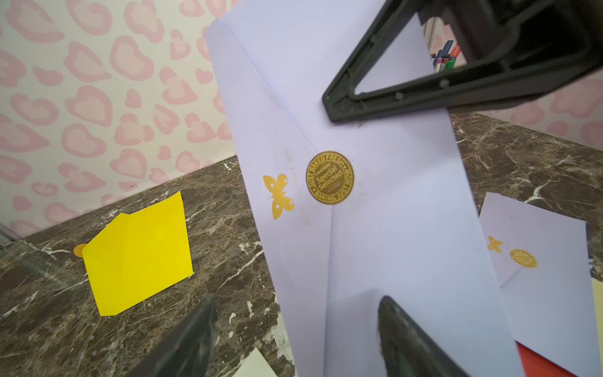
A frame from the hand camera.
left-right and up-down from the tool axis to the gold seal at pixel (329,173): 1.8cm to the right, then 4.6cm up
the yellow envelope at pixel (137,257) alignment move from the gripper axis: 27.2cm to the left, then 17.6cm down
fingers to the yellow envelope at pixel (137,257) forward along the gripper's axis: 21.3cm
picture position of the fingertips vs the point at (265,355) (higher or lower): higher
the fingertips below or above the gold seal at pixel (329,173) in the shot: below
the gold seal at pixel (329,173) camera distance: 10.7cm
